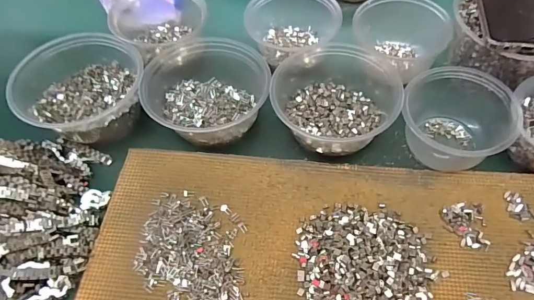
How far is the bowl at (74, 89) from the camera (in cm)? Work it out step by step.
Endpoints: (5, 88), (138, 88)
Real span ~ 14.9 cm
Span in pixels = 138 - 5 = 133 px
Focal length ~ 370 px
Distance from the camera = focal length * real span / span in pixels = 370 * 14.9 / 133 = 41.5 cm
